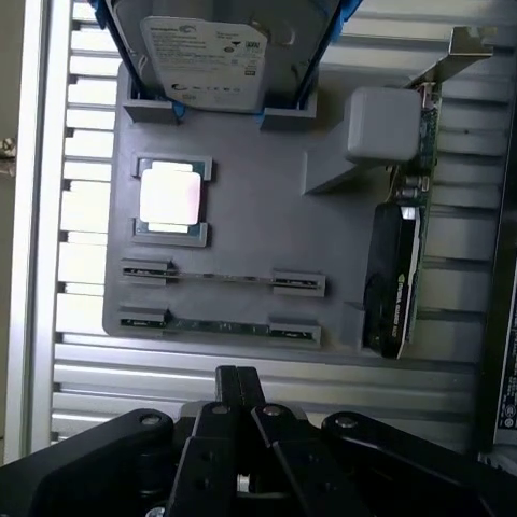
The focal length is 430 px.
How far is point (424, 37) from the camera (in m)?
0.314
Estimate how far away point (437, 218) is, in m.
0.320
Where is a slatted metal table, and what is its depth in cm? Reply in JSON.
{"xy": [75, 233], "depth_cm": 33.2}
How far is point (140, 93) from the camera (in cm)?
28.4
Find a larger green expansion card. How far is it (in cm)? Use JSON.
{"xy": [404, 269], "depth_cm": 24.0}
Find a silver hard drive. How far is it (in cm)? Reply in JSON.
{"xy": [205, 49], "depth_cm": 21.5}
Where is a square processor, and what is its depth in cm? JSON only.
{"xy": [169, 198], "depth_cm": 30.2}
